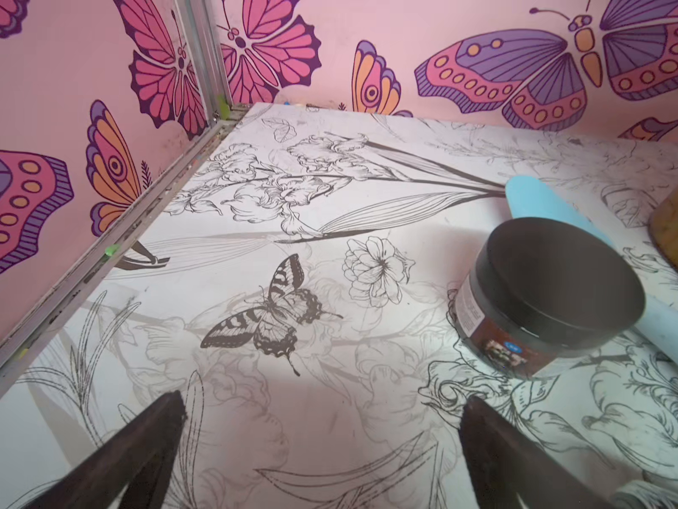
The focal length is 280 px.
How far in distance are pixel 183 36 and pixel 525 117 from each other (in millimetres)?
474

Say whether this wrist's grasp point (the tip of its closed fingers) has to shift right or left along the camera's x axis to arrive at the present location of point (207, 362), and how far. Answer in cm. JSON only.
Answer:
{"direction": "left", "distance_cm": 7.7}

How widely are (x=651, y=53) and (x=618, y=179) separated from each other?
15.2 cm

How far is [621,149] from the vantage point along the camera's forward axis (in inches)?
13.76

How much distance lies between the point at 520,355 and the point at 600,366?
7.0 centimetres

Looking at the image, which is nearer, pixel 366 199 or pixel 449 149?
pixel 366 199

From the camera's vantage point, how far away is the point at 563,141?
35.8 cm

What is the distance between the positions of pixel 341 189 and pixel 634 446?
25.3 cm

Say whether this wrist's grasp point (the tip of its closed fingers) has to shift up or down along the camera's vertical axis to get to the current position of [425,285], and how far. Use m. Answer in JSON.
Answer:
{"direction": "up", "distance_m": 0.028}

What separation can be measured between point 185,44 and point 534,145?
467mm

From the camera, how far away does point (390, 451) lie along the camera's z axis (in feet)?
0.502

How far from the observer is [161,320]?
19.3cm

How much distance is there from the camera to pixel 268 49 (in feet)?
1.315

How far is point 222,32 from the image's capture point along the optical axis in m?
0.393

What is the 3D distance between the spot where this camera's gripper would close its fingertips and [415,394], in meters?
0.094

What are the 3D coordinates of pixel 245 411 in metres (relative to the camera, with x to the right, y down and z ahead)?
(-0.054, 0.083, 0.161)

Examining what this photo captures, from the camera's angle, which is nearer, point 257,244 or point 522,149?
point 257,244

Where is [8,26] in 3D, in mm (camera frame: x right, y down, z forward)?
(-251, -162, 198)

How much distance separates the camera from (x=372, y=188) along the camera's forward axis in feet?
0.960

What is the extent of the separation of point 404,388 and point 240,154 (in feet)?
0.936

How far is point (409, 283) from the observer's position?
0.721 ft

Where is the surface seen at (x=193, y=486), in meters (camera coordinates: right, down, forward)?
(-0.072, 0.108, 0.139)

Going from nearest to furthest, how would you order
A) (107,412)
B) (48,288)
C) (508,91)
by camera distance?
1. (107,412)
2. (48,288)
3. (508,91)

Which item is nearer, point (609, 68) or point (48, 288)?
point (48, 288)

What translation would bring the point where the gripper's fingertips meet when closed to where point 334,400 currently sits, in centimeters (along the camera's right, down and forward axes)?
(0.3, 3.0, 7.1)

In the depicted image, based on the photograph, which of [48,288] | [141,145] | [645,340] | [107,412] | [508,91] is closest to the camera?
[107,412]

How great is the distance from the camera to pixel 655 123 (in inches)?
14.90
